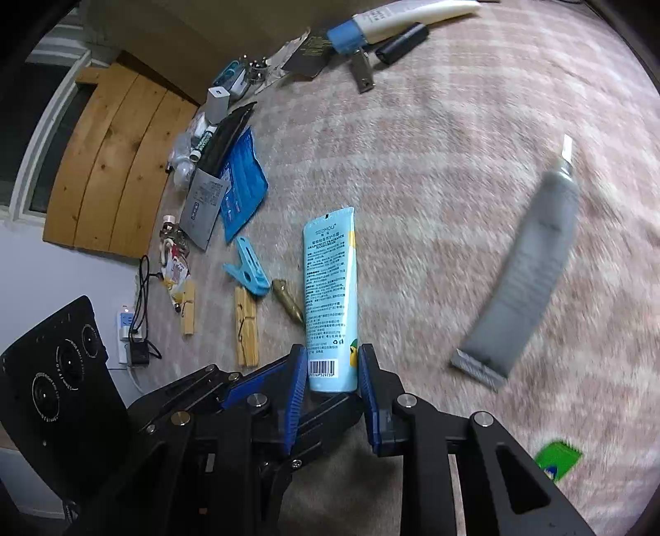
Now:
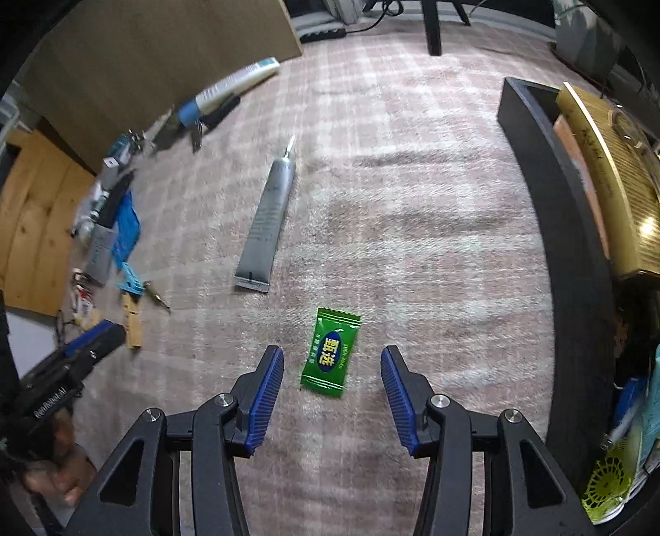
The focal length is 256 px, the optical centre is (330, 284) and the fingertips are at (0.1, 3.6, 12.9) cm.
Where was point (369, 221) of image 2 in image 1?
[637, 335]
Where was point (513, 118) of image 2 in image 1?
out of view
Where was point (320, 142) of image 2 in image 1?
[599, 165]
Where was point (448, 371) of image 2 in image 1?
out of view
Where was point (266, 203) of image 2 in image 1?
[535, 248]
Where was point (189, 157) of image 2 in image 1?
[354, 98]
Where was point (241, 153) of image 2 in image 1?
[464, 121]
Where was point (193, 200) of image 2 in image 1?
[372, 173]
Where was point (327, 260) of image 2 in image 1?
[586, 375]
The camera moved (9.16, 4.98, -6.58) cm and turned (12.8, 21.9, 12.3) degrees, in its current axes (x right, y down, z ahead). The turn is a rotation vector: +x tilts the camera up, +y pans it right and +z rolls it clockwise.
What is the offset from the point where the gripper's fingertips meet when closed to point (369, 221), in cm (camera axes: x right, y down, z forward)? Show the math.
Match in image 1: (637, 335)
Lens distortion: too large to triangulate
Depth ~ 15.6 cm
Right of the camera ~ 2.5 cm
Down from the camera ~ -4.0 cm
Offset = (right, down, depth) - fingertips = (2.5, -4.0, 15.6) - (0.1, 3.6, 12.9) = (2.4, -7.6, 2.7) cm
Is that point where the fingertips would close? no
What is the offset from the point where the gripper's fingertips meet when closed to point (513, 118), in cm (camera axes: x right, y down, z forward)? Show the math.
Match in image 1: out of view, so can't triangulate
Depth ~ 12.0 cm
Right of the camera ~ 13.5 cm
Down from the camera ~ -12.3 cm
Offset = (right, down, depth) - fingertips = (13.5, -12.3, 12.0) - (0.1, 3.6, 12.9) = (13.4, -15.9, -0.9) cm
Is that point where the fingertips would close? no
